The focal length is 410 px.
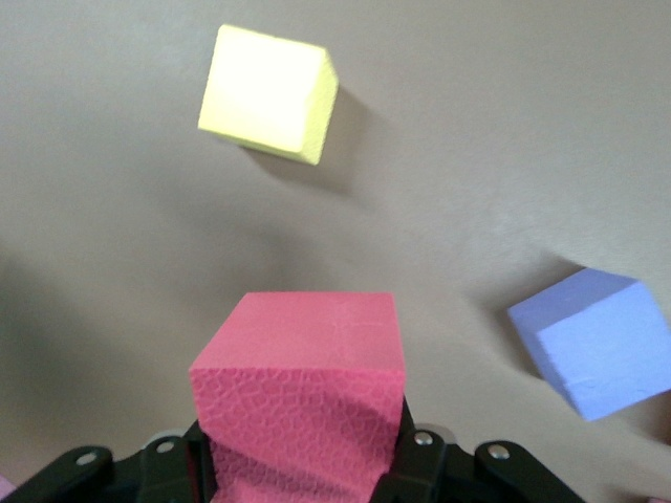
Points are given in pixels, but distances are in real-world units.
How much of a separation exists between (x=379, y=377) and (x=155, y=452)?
0.064 metres

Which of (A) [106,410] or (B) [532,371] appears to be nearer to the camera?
(B) [532,371]

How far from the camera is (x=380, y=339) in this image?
0.436 ft

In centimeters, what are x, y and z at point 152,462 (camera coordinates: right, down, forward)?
(-4.9, 5.5, 10.5)

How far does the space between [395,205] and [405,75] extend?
88 millimetres

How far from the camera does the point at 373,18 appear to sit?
0.274m

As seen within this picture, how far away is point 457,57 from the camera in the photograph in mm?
268

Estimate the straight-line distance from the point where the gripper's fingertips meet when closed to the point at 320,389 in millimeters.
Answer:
52

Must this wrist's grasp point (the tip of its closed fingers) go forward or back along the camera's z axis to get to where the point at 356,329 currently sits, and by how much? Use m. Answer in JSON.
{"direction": "back", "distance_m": 0.024}

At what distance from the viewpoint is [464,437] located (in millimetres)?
290

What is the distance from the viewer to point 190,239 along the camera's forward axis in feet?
1.004

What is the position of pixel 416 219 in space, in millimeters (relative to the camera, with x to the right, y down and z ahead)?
(54, -23, 281)

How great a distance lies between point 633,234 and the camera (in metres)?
0.262

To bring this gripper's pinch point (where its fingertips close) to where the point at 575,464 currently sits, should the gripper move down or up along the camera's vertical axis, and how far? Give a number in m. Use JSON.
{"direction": "down", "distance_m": 0.088}

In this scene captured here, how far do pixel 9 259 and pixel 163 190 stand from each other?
14.9 centimetres

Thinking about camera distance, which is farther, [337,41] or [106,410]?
[106,410]

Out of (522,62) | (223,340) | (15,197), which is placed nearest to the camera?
(223,340)

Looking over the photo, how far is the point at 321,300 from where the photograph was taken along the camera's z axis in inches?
6.56

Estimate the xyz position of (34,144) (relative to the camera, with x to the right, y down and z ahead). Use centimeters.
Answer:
(-24.1, -8.6, 31.8)

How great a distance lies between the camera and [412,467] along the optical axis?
9.9 centimetres

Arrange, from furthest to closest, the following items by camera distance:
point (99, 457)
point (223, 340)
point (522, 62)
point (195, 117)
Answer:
point (195, 117), point (522, 62), point (223, 340), point (99, 457)

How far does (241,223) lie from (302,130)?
0.325 ft

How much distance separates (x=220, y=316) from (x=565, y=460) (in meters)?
0.268

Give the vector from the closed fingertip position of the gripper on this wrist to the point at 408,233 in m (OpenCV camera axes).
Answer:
(0.060, -0.074, 0.119)

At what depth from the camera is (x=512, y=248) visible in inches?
10.78

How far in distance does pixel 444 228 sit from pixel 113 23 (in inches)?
11.29

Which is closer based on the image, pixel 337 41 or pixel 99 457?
pixel 99 457
